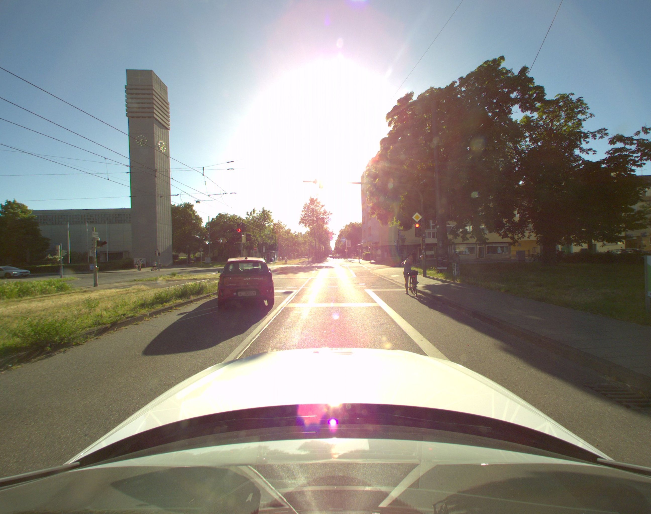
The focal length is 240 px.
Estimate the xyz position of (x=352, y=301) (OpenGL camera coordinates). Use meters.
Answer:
(0.75, -1.50, -8.09)

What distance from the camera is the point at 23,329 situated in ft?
12.7

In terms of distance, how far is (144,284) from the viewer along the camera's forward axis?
14.4 metres

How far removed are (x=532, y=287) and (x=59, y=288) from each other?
20.0 metres

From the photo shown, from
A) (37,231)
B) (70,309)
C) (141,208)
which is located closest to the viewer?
(70,309)

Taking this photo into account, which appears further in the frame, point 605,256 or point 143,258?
point 143,258

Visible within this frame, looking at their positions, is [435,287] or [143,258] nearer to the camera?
[435,287]

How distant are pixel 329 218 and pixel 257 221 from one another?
15.4m

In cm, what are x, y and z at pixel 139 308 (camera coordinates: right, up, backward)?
(-494, -136, -631)

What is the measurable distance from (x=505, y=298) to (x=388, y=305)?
334 cm

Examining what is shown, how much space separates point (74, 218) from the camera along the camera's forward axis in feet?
205

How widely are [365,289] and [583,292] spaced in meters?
7.01

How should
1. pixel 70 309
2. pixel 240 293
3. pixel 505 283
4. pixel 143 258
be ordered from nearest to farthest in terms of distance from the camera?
1. pixel 240 293
2. pixel 70 309
3. pixel 505 283
4. pixel 143 258

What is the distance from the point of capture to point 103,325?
491cm

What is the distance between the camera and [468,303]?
22.5 ft

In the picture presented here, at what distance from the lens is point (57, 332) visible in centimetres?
417

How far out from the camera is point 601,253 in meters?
19.2

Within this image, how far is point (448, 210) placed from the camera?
21.3 metres

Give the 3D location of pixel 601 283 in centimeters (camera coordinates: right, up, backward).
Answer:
(983, -100, -881)

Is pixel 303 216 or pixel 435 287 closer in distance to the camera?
pixel 435 287

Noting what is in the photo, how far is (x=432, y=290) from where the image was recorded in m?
9.19

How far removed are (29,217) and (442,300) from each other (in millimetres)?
85277

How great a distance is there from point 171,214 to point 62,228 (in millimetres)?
27328
